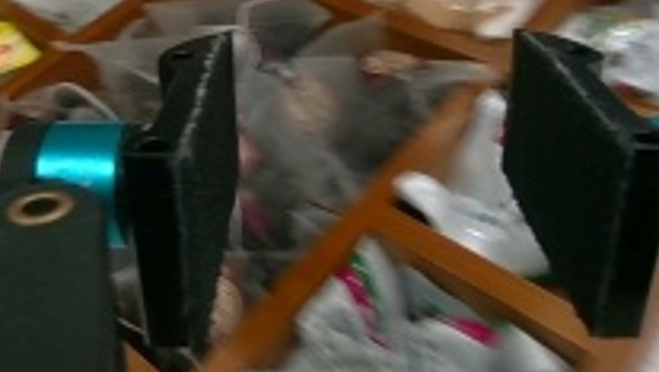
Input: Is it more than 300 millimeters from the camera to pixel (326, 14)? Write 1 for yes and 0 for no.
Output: 0
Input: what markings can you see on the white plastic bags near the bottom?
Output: they have bright pink and green patches printed on them.
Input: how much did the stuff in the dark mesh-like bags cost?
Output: there's no way to tell the price from this photo.
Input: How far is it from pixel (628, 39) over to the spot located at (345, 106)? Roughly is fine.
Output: Approx. 82 millimeters
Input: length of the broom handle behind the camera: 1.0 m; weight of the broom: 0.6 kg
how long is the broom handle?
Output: the broom handle is 1.0 m long.
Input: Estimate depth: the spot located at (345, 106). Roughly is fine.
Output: Approx. 194 millimeters
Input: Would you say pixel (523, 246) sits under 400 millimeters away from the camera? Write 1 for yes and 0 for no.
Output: 1
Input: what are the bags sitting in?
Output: they're in compartments split up by brown wooden dividers.
